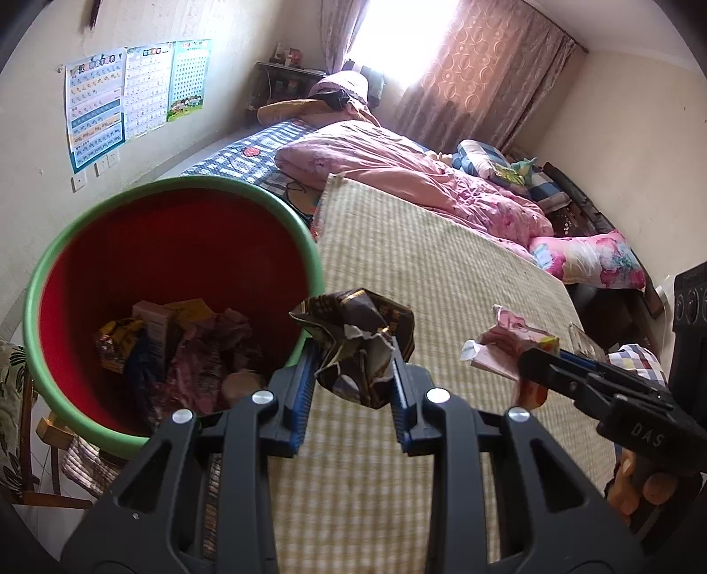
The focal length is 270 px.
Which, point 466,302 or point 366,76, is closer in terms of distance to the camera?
point 466,302

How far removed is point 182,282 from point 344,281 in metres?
0.20

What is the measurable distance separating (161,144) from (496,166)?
2301mm

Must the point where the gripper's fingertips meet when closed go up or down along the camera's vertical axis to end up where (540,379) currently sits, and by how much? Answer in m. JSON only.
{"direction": "down", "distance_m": 0.023}

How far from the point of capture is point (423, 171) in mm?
1205

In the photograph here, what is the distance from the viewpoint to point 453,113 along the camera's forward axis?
2278 mm

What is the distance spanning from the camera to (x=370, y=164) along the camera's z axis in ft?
3.22

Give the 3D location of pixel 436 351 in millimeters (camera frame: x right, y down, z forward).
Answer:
(82, 73, 251)

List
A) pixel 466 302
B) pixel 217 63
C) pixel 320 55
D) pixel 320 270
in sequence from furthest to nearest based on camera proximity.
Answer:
pixel 320 55, pixel 217 63, pixel 466 302, pixel 320 270

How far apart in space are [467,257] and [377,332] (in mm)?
340

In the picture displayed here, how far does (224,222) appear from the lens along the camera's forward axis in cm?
24.9

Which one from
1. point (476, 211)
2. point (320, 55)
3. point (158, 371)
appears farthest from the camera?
point (320, 55)

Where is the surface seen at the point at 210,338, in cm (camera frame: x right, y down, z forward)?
(-15.6, 6.8, 26.6)

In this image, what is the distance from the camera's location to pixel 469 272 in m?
0.37

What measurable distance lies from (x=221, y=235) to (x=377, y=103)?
2710 mm

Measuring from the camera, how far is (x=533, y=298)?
40.0 centimetres

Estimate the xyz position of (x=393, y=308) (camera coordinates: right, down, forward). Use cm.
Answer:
(1.9, 1.4, 12.6)

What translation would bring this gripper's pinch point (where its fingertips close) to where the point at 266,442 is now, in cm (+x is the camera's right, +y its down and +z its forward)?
(-2.4, 1.2, -6.6)

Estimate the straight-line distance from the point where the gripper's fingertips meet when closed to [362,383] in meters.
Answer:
0.04

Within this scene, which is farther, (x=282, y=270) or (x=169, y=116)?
(x=169, y=116)

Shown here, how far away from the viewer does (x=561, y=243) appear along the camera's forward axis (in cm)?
105.3

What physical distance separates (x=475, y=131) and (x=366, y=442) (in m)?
2.98

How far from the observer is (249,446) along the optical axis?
0.06 m

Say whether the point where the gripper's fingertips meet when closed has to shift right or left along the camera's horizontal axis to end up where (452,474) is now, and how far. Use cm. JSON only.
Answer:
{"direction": "right", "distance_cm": 2.3}

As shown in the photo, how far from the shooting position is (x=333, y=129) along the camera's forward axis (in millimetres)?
1117

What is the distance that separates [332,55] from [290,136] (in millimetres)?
1629
